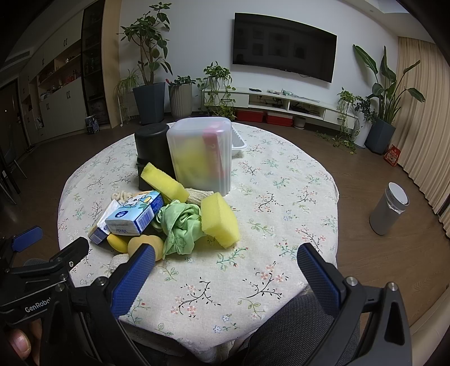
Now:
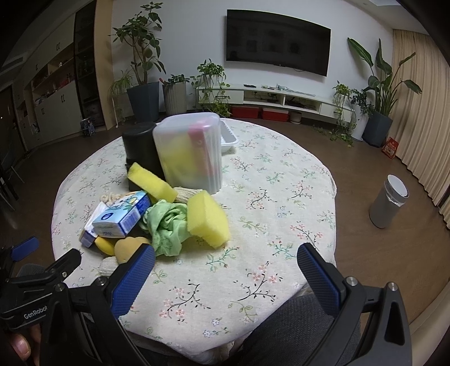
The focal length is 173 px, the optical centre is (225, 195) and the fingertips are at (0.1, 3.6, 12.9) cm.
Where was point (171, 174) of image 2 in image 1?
[183, 176]
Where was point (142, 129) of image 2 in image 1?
[155, 130]
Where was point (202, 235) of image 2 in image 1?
[215, 235]
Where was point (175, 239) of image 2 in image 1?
[189, 238]
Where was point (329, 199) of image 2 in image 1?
[332, 204]
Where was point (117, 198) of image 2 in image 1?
[130, 197]
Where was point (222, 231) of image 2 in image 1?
[233, 232]
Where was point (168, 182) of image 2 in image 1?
[181, 183]
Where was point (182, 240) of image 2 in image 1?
[195, 239]
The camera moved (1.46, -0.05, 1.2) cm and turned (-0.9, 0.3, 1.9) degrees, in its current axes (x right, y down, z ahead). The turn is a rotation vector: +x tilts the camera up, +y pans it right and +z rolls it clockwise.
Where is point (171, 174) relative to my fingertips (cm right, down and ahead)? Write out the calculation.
Match in image 1: (183, 176)
Lens distortion: too large to triangulate
Depth by eye ≈ 28.1 cm
Right of the camera ≈ -9.1 cm
Down from the camera ≈ -3.5 cm
From the fingertips = (right, down, depth) − fingertips = (-9.1, -3.5, 28.1) − (0.1, 3.6, 12.9) = (-9.2, -7.1, 15.2) cm
Between the fingers? no
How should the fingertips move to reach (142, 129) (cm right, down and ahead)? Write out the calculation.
Match in image 1: (155, 130)
Lens distortion: too large to triangulate
Depth by eye ≈ 25.9 cm
Right of the camera ≈ -14.4 cm
Down from the camera ≈ -11.4 cm
From the fingertips = (right, down, depth) − fingertips = (-14.4, -11.4, 25.9) − (0.1, 3.6, 12.9) = (-14.5, -15.0, 13.0) cm
Between the fingers? no
